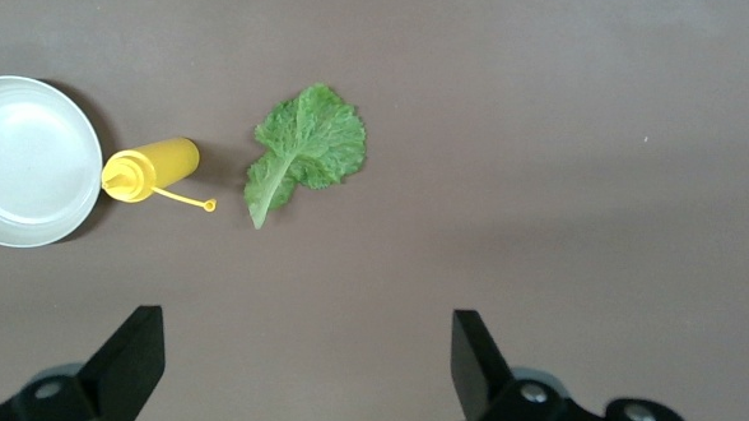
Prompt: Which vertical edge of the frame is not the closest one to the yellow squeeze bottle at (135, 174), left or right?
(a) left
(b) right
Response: (b) right

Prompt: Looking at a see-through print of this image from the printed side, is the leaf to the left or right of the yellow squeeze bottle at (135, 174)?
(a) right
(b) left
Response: (a) right

